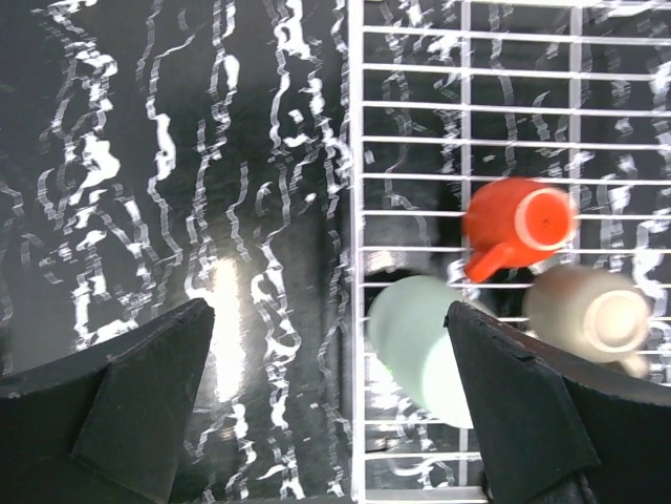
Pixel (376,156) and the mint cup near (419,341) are 18.4 centimetres apart.
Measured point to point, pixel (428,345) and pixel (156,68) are 30.3 centimetres apart.
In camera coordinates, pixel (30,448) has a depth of 6.1 centimetres.
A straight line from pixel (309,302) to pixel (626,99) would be 32.5 centimetres long.
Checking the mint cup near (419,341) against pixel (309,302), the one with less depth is the mint cup near (419,341).
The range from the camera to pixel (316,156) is 33.9 centimetres.
